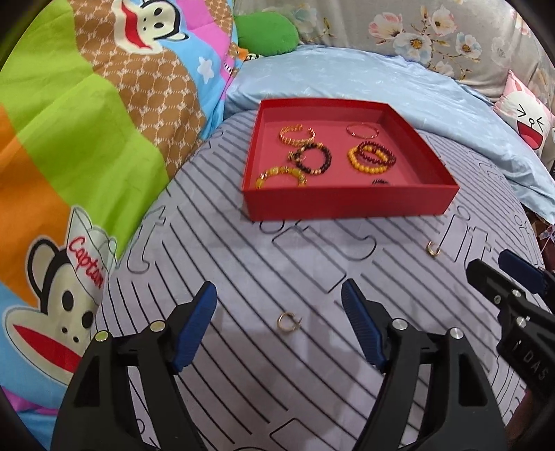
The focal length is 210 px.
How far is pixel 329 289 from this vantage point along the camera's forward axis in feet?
0.586

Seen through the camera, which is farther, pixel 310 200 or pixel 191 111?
pixel 191 111

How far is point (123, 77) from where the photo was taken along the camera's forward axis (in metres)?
0.185

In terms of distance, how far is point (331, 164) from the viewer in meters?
0.277

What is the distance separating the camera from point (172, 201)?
25.5 centimetres

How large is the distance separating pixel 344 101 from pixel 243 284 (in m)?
0.343

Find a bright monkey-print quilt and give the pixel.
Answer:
[86, 121]

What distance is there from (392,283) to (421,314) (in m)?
0.044

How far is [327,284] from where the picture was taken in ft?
0.595

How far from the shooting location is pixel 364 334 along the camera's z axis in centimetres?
7.9

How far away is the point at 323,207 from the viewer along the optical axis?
0.676ft

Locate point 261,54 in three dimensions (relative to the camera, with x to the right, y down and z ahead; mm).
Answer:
(-70, -739, 702)

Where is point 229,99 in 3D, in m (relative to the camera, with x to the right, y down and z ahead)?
(-0.107, -0.286, 0.414)

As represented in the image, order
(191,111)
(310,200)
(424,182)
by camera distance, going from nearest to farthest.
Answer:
(310,200), (424,182), (191,111)

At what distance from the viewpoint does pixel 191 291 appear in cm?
18.3

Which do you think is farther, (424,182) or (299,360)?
(424,182)

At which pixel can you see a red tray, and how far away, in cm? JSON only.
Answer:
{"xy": [347, 203], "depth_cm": 20.0}

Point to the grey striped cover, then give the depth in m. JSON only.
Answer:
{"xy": [242, 264], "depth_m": 0.198}

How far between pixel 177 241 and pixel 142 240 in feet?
0.170

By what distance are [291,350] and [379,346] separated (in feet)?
0.349
